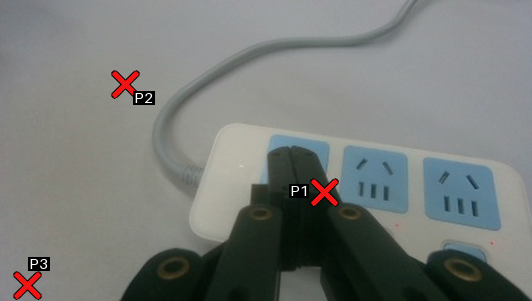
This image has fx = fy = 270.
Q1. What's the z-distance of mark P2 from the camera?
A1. 22.7 cm.

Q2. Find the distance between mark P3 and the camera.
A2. 16.1 cm.

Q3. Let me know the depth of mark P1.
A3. 8.0 cm.

